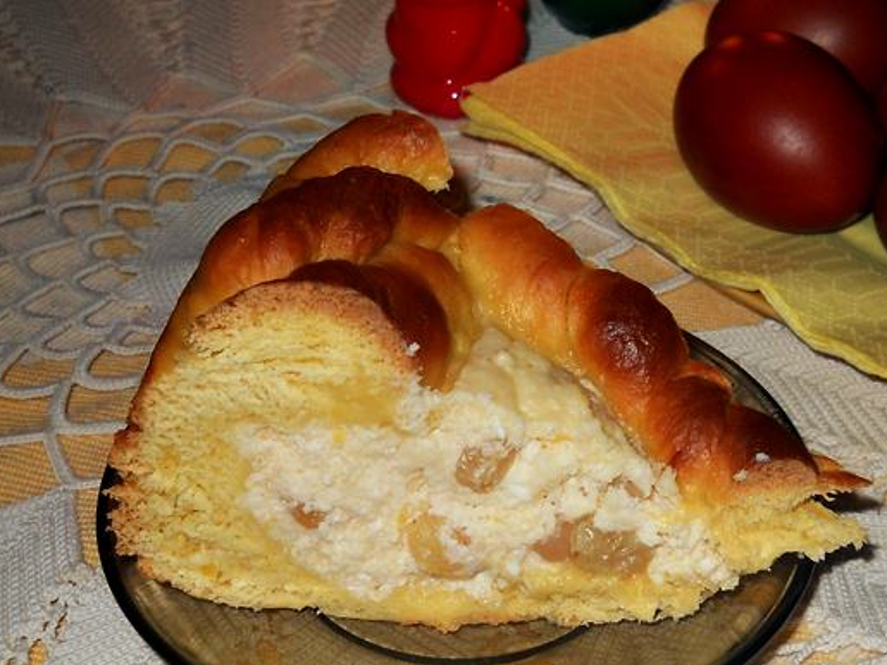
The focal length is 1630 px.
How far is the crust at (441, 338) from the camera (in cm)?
30.9
